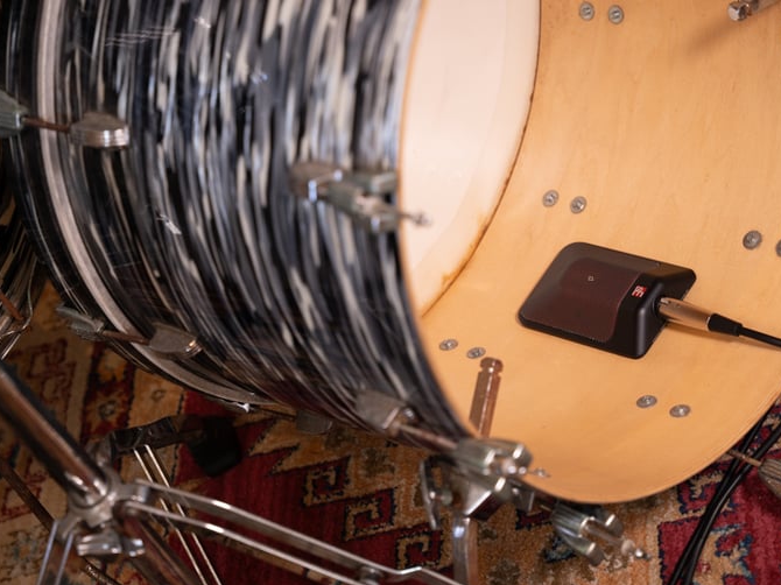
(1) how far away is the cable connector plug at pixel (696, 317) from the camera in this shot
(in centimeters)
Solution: I'd say 122.6 cm.
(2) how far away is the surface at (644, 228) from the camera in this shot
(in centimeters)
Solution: I'd say 129.5 cm.
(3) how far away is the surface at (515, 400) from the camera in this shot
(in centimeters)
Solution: I'd say 122.7 cm.
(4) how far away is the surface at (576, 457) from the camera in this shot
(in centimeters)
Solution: I'd say 117.8 cm.
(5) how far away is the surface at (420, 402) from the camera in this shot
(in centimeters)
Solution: I'd say 102.2 cm.
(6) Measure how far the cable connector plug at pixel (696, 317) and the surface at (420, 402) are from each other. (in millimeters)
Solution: Around 294 mm, point to point.
